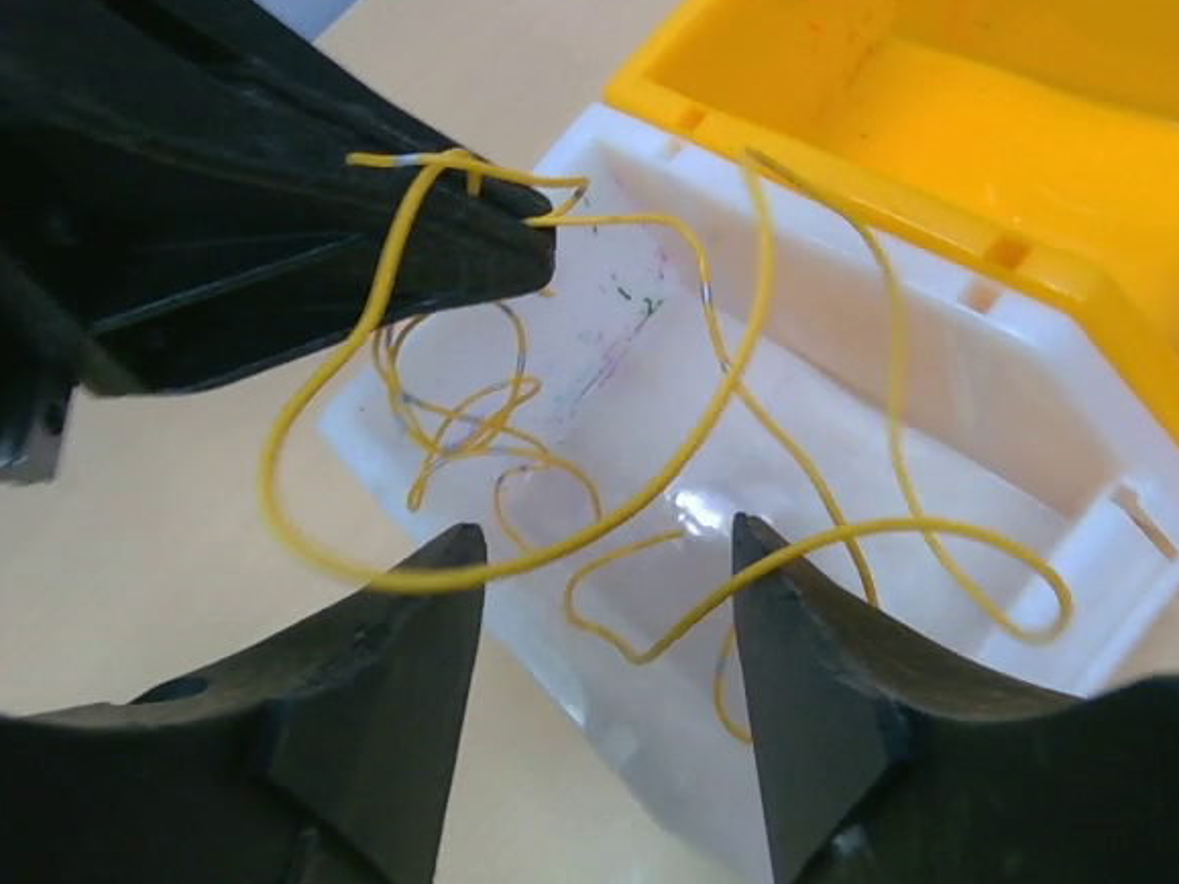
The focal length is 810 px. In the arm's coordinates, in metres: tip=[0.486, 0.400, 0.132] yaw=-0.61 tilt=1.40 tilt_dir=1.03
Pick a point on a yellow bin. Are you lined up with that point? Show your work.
Yellow bin: pixel (1049, 111)
Going straight down, the gripper lands at: (741, 654)
Gap right in the image ≈ 0.117 m
Gap up in the image ≈ 0.154 m
Image right, in the arm's axes = (cos(yaw), sin(yaw)) = (cos(-0.61), sin(-0.61)) = (0.820, -0.573)
Image up, in the arm's axes = (-sin(yaw), cos(yaw)) = (0.573, 0.820)
Move = gap right × image right + gap up × image up = 0.117 × (0.820, -0.573) + 0.154 × (0.573, 0.820) = (0.184, 0.059) m
New position = tip + move = (0.486, 0.400) + (0.184, 0.059) = (0.670, 0.459) m
Length of the move = √(0.184² + 0.059²) = 0.193 m
Lined up (within 0.02 m)? 0.193 ≥ 0.02, so no
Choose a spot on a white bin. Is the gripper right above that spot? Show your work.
White bin: pixel (1031, 443)
Going straight down, the gripper lands at: (741, 654)
Gap right in the image ≈ 0.081 m
Gap up in the image ≈ 0.030 m
Image right, in the arm's axes = (cos(yaw), sin(yaw)) = (cos(-0.61), sin(-0.61)) = (0.820, -0.573)
Image up, in the arm's axes = (-sin(yaw), cos(yaw)) = (0.573, 0.820)
Move = gap right × image right + gap up × image up = 0.081 × (0.820, -0.573) + 0.030 × (0.573, 0.820) = (0.084, -0.022) m
New position = tip + move = (0.486, 0.400) + (0.084, -0.022) = (0.570, 0.378) m
Length of the move = √(0.084² + (-0.022)²) = 0.087 m
Lined up (within 0.02 m)? 0.087 ≥ 0.02, so no
